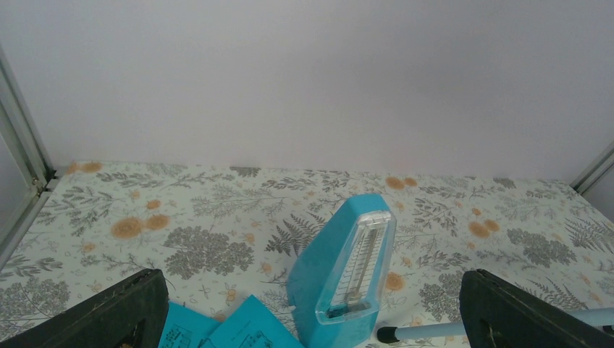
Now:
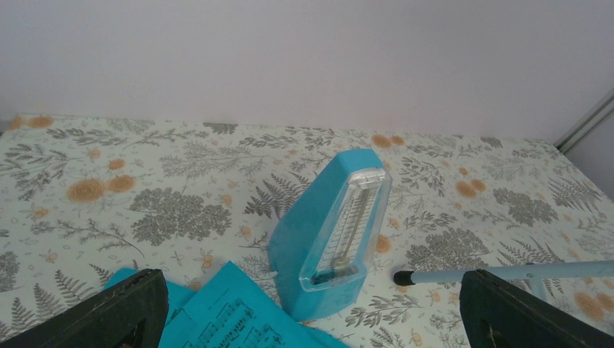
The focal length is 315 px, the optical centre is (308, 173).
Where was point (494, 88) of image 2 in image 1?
[502, 132]
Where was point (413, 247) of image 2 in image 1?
[426, 286]
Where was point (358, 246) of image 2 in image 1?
[369, 282]
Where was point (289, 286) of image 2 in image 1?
[306, 320]
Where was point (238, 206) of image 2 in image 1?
[260, 244]
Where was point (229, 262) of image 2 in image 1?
[251, 296]
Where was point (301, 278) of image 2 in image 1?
[317, 312]
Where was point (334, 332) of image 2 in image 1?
out of view
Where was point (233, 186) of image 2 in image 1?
[256, 225]
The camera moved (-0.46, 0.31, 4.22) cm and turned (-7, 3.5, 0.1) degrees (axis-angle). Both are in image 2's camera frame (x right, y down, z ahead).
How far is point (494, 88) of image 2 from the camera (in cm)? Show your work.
In image 1: (502, 132)
Lens distortion: small
Without the rotation = (502, 132) rotated by (7, -3.5, -0.1) degrees = (480, 94)
Shift in x = 480 − 494 = -14 px
Pixels from centre = 480 − 308 = 172 px
Depth = (focal length × move right − pixels from centre × move ahead) / shift = (315 × (-0.46) − 172 × 4.22) / (-14) = (-144.9 − 725.84) / (-14) = -870.74 / (-14) = 62.2 cm
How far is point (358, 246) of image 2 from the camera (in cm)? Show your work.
In image 1: (369, 282)
Lens distortion: small
Without the rotation = (369, 282) rotated by (7, -3.5, -0.1) degrees = (348, 240)
Shift in x = 348 − 358 = -10 px
Pixels from centre = 348 − 308 = 40 px
Depth = (focal length × move right − pixels from centre × move ahead) / shift = (315 × (-0.46) − 40 × 4.22) / (-10) = (-144.9 − 168.8) / (-10) = -313.7 / (-10) = 31.4 cm
